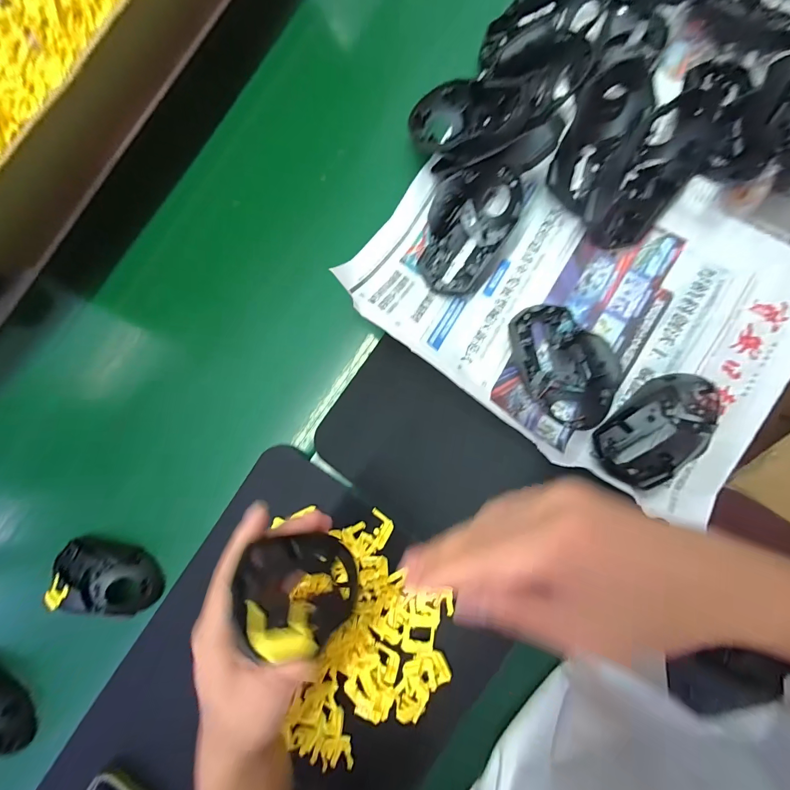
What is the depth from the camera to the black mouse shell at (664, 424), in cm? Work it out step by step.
Edge pixels: (612, 478), (711, 382)
Actual size across the line of sight ≈ 11.9 cm
Size in pixels = √((711 - 612)² + (478 - 382)²) = 138 px
Focal length ≈ 360 px
Depth = focal length × actual size / size in pixels = 360 × 11.9 / 138 = 31.0 cm
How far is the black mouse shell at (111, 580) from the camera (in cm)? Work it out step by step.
Edge pixels: (51, 575), (164, 575)
Actual size across the line of sight ≈ 11.3 cm
Size in pixels = 164 - 51 = 113 px
Depth = focal length × actual size / size in pixels = 360 × 11.3 / 113 = 36.0 cm
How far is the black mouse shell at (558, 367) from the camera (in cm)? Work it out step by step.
Edge pixels: (515, 316), (609, 410)
Actual size across the line of sight ≈ 11.9 cm
Size in pixels = √((609 - 515)² + (410 - 316)²) = 133 px
Depth = focal length × actual size / size in pixels = 360 × 11.9 / 133 = 32.2 cm
